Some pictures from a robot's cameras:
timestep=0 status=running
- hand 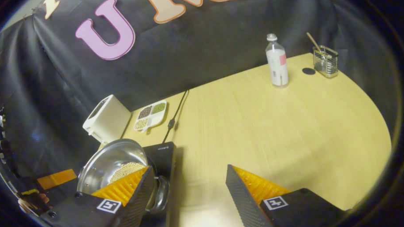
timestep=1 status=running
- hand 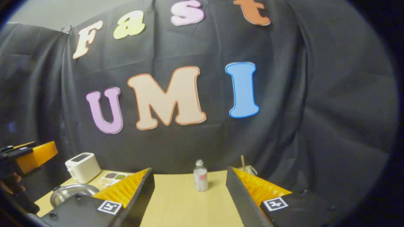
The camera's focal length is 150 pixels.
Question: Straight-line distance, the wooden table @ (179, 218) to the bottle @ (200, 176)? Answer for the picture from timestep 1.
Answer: 0.239 m.

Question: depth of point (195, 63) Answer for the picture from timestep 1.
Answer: 0.670 m.

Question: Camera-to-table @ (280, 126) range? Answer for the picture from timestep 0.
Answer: 0.315 m.

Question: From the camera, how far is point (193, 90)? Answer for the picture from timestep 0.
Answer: 0.630 m.

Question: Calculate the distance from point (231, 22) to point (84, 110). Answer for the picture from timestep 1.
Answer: 1.112 m.

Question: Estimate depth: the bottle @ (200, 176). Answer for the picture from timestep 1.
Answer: 0.571 m.

